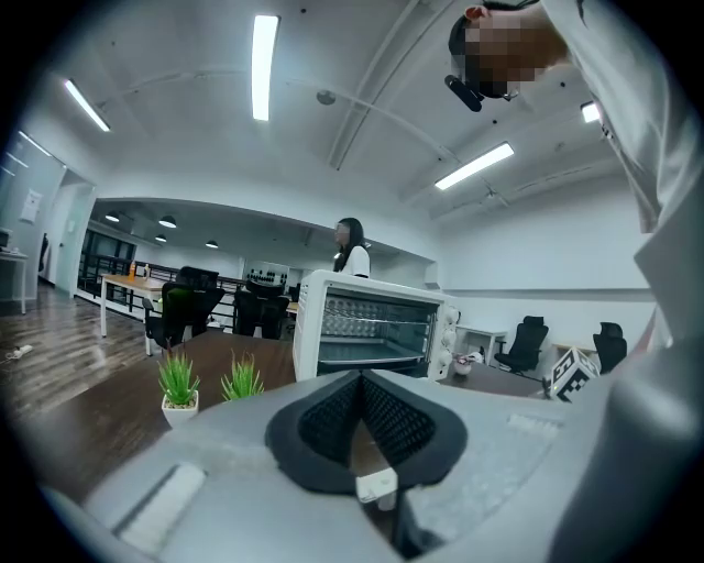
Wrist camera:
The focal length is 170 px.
Quick one: depth of the point at (409, 268) in meters?
=> 3.99
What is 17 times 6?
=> It's 102.
Tell me by how much the oven at (374, 331) is farther from the camera than the point at (402, 420). I need it in meters.
=> 0.54
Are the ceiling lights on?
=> Yes, they're lit.
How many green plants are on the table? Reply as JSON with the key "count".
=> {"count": 2}
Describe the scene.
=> A gripper with dark, textured fingers is held over a dark table in an office with white walls. A white toaster oven and small green plants are on the table, with desks and black office chairs further back. One person leans in at the right, and another with long dark hair is behind the oven.
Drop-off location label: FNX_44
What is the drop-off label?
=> The drop-off label is FNX_44.
